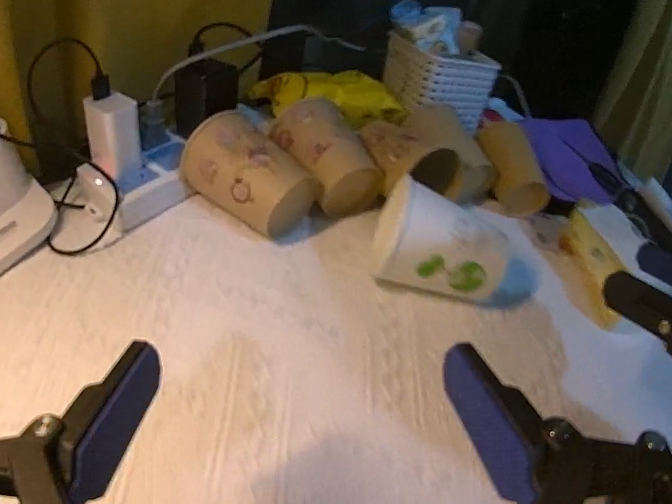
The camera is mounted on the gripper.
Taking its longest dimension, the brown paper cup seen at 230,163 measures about ten centimetres.
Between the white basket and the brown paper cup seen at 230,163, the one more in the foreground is the brown paper cup.
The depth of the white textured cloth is sixteen centimetres.
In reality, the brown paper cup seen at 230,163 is six centimetres wide.
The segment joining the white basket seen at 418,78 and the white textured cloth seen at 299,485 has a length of thirty-six centimetres.
